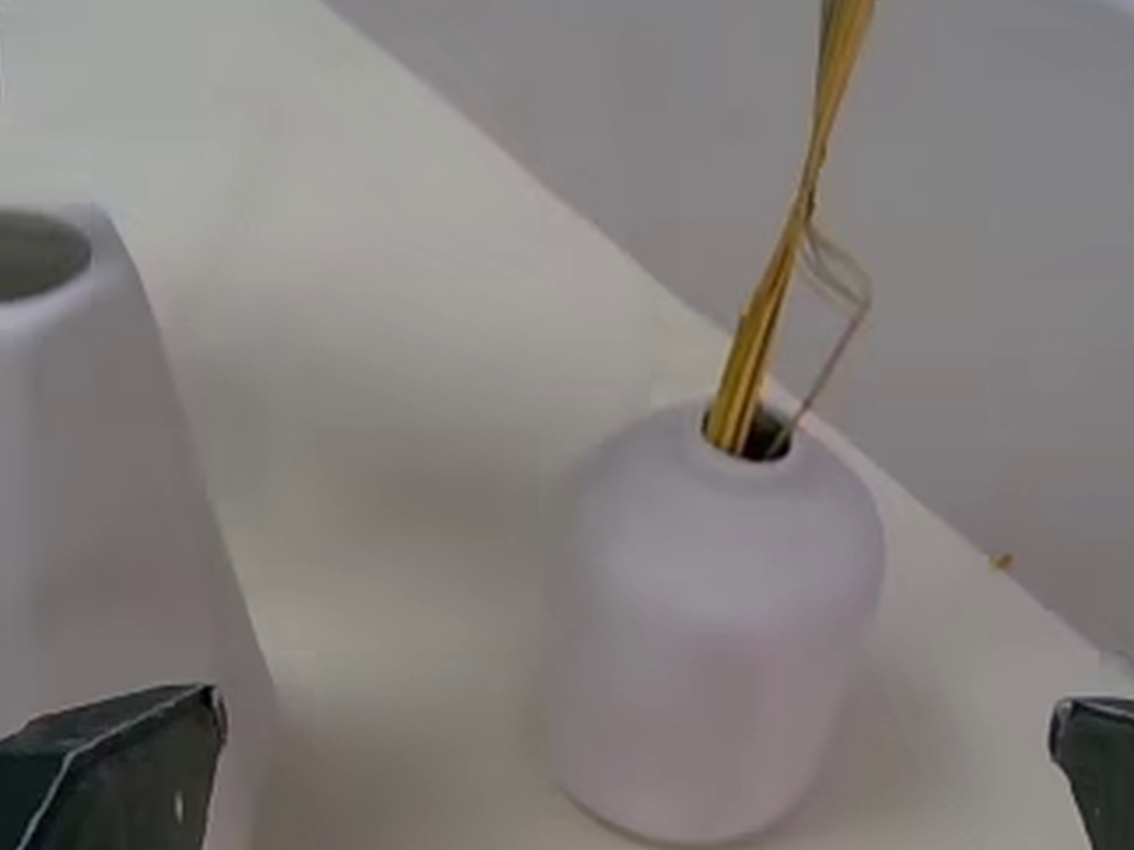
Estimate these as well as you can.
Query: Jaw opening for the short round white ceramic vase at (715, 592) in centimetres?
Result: 6.6 cm.
